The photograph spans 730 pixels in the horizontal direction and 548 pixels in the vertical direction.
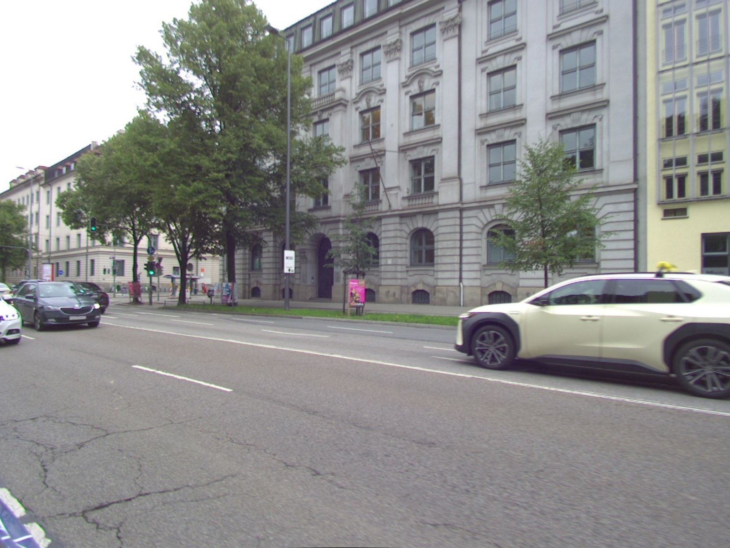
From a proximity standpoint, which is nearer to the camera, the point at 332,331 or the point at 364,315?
the point at 332,331

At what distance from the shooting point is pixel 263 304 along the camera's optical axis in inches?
1512

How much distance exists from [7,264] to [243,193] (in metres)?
56.9

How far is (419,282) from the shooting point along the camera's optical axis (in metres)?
29.5

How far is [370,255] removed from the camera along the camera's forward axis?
70.0 ft

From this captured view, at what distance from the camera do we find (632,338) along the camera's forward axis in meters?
6.37

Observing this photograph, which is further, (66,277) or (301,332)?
(66,277)

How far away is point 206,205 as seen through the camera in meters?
23.6

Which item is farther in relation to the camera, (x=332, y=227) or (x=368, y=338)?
(x=332, y=227)

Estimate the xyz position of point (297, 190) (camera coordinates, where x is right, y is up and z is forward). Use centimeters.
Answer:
(-463, 559, 3114)

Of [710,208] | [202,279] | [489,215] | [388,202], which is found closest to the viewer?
[710,208]

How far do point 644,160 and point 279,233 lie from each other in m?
20.9

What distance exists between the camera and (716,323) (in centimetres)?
582

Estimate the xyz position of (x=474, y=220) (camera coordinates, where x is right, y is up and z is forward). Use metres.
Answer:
(6.41, 3.04, 27.07)

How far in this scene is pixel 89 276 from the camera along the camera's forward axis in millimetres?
64123

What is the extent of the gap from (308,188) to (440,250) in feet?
31.1

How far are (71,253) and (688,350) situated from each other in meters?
80.5

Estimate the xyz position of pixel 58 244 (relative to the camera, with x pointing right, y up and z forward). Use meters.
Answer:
(-50.59, 4.71, 73.16)

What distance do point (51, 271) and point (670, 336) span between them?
247ft

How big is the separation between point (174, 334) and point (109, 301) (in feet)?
24.8

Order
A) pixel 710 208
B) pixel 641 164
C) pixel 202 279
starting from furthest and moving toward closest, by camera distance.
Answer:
pixel 202 279 > pixel 641 164 > pixel 710 208

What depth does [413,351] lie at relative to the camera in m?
10.7

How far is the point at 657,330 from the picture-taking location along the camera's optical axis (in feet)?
20.4
